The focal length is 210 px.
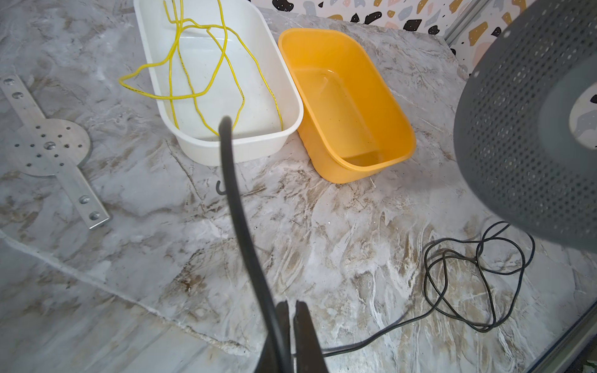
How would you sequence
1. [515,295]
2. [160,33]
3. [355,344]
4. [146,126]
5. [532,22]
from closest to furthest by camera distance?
[532,22], [355,344], [146,126], [160,33], [515,295]

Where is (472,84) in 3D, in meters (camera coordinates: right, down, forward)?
(0.158, -0.086, 0.199)

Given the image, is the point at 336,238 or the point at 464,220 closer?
the point at 336,238

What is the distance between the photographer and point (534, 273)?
0.39 meters

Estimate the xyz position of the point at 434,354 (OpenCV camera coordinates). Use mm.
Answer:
(177, 204, 268)

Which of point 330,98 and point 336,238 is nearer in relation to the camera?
point 336,238

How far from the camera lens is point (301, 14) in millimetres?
486

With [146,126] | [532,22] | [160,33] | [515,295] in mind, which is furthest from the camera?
[515,295]

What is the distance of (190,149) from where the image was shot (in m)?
0.23

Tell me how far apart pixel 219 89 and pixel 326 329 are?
0.34 metres

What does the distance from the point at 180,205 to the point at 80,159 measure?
0.362 feet

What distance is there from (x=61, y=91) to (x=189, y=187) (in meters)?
0.19

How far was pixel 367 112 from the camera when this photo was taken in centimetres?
38.8

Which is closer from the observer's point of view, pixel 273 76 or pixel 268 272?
pixel 268 272

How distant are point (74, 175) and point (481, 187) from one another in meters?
0.41

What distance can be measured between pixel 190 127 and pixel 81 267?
0.589 ft

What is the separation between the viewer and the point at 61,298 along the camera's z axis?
0.593 feet

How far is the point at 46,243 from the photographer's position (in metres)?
0.19

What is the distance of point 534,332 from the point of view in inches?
13.16

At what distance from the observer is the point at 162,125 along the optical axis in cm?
27.6

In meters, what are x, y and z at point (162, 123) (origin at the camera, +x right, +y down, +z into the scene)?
(-0.178, -0.076, 0.277)

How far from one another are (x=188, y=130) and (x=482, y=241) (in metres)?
0.51

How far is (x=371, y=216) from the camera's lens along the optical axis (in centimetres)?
32.3
